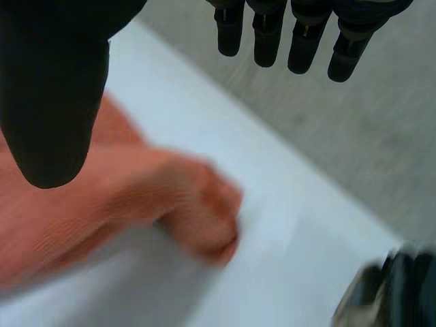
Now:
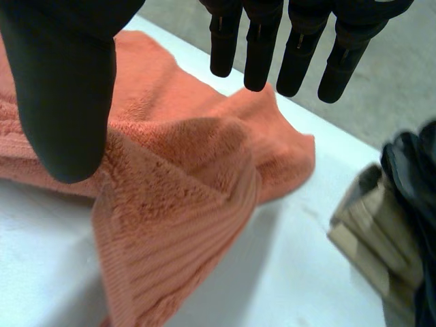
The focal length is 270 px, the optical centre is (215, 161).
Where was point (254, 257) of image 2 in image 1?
out of view
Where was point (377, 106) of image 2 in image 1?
[392, 194]
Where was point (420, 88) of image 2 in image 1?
[434, 189]
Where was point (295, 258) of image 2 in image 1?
out of view
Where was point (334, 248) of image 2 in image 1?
out of view
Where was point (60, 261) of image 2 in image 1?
out of view
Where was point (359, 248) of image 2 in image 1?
out of view
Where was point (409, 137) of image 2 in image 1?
[408, 262]
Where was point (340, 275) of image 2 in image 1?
out of view
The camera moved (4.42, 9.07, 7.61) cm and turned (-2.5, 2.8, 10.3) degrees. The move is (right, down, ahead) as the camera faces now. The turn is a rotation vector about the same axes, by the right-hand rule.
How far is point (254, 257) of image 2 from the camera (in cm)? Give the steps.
In image 1: out of view, so can't triangulate
Depth ~ 18.5 cm
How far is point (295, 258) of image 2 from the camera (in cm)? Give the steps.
In image 1: out of view, so can't triangulate
Depth ~ 20.0 cm
